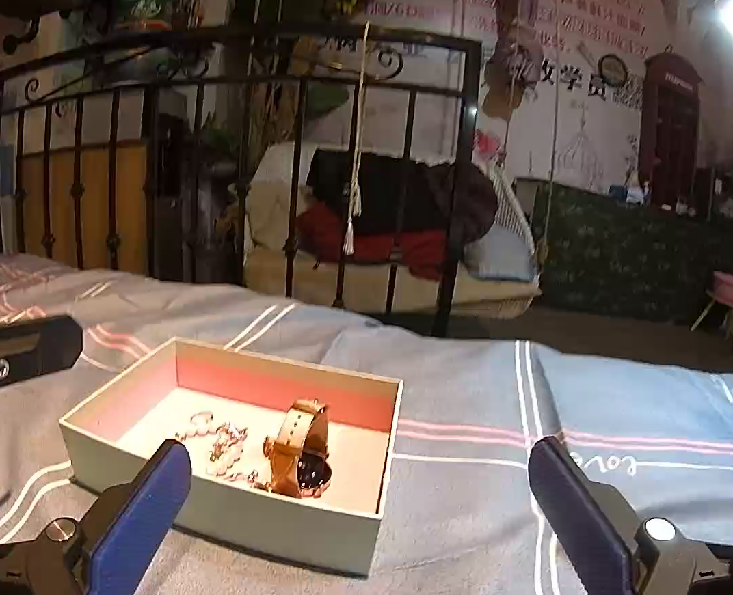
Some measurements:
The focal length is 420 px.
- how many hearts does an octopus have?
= Three
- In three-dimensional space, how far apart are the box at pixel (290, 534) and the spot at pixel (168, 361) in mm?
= 202
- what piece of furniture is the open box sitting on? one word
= Bed
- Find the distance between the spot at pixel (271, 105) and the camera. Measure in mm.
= 1949
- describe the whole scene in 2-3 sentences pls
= An open box holding a watch with a brown strap and some beaded jewelry sits on a grey-blue bedspread with white and pink stripes, with blue-padded gripper fingers on either side at the bottom. Behind it is a black metal bed frame with a tassel hanging from it, and beyond that a pale seat piled with dark and red fabric. The back wall has Chinese writing on it, and there's a dark green counter and a red phone booth shape on the right.
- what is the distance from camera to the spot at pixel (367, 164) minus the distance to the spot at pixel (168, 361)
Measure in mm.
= 1314
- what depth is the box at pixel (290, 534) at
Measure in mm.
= 184
